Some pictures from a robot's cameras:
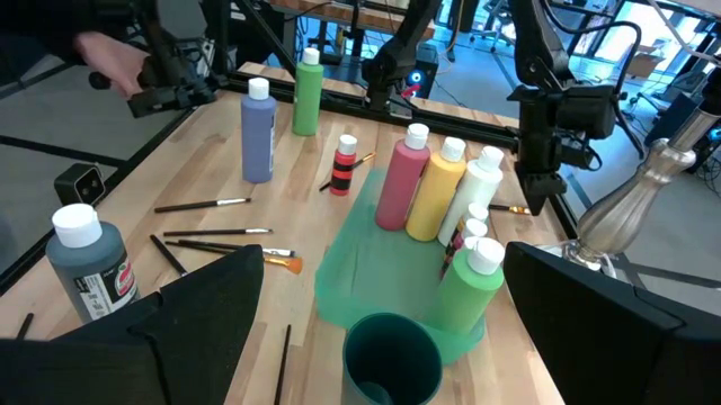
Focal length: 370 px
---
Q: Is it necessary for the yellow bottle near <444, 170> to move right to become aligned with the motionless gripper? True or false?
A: False
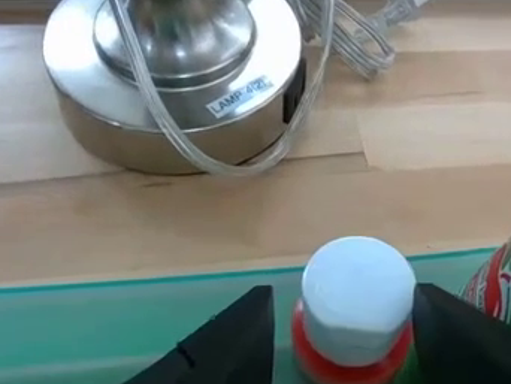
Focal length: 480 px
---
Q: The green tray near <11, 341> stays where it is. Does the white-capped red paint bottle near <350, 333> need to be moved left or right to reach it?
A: Left
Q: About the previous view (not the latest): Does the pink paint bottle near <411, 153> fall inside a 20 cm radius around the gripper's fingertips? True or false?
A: False
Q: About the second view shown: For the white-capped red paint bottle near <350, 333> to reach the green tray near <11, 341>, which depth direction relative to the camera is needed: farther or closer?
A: Farther
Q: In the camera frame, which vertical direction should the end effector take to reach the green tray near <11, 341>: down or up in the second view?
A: Down
